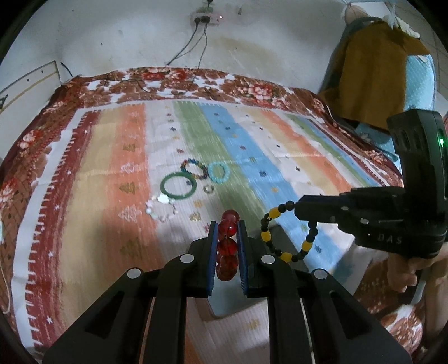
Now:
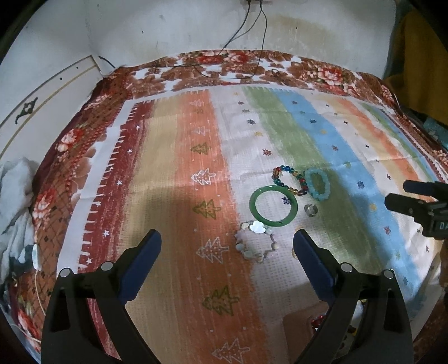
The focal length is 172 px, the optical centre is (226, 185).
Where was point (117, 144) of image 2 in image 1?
[68, 144]
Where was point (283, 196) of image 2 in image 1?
[187, 180]
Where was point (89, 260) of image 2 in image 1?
[43, 228]
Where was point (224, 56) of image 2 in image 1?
[166, 73]
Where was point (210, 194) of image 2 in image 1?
[132, 178]
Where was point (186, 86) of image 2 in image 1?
[128, 99]
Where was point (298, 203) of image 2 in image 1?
[198, 184]
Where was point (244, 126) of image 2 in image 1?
[167, 132]
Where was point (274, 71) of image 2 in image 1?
[207, 88]
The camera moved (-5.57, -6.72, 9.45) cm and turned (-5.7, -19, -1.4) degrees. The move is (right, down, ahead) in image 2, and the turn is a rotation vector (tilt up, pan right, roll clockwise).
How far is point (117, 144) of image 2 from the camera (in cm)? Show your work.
Same point in image 1: (68, 144)
Lens distortion: too large to triangulate
Estimated depth: about 36.2 cm
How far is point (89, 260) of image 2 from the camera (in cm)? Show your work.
Same point in image 1: (43, 228)
Lens distortion: too large to triangulate
Estimated depth: about 18.3 cm
